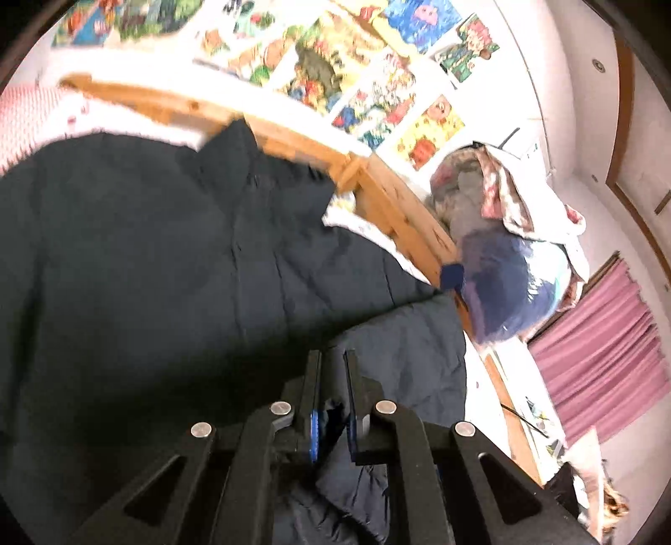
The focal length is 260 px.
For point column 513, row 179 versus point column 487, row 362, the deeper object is point column 487, row 362.
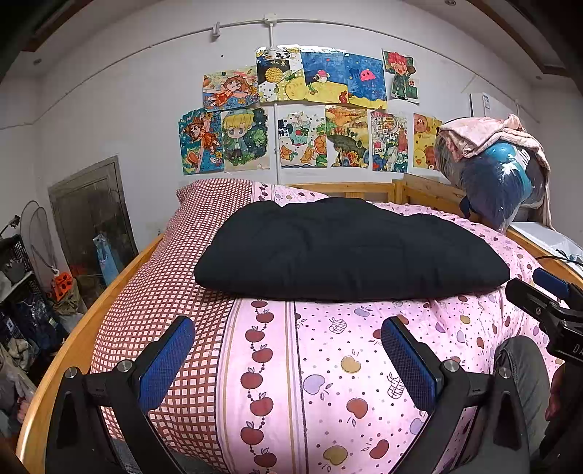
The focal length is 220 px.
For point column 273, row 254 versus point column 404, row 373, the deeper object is point column 273, row 254.
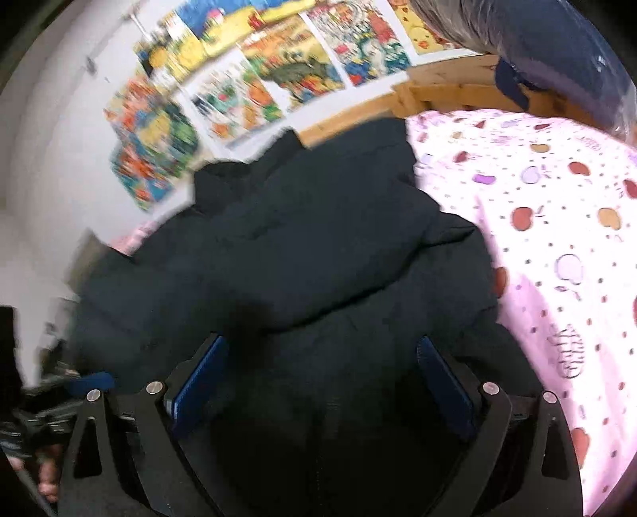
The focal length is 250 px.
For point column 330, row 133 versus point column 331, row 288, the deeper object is point column 330, row 133.
